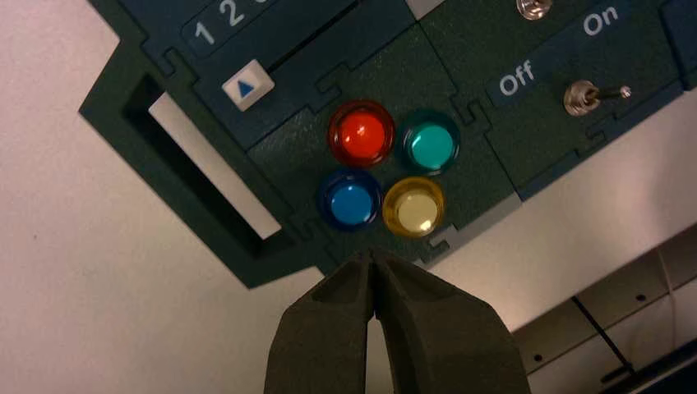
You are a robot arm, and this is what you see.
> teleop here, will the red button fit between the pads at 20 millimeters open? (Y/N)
N.
